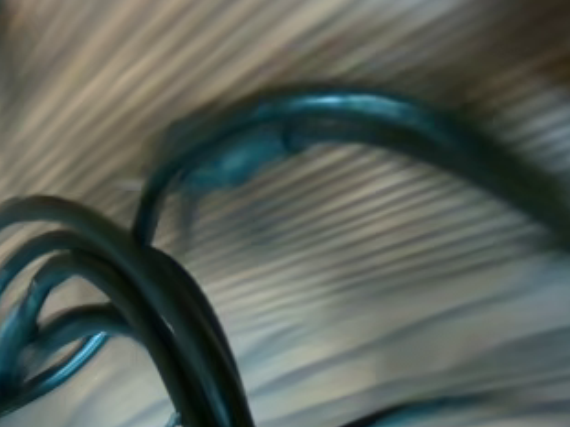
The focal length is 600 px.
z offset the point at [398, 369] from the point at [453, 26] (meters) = 0.047
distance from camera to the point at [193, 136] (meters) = 0.124
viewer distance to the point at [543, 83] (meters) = 0.086
